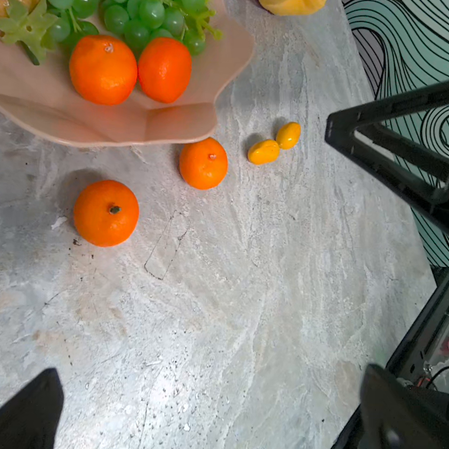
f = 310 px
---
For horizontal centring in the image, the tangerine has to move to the right.
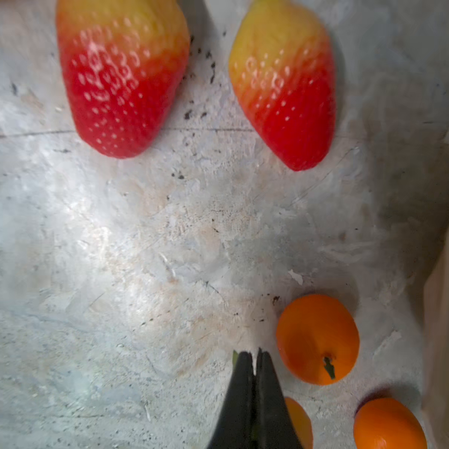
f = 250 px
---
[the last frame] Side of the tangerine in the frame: right.
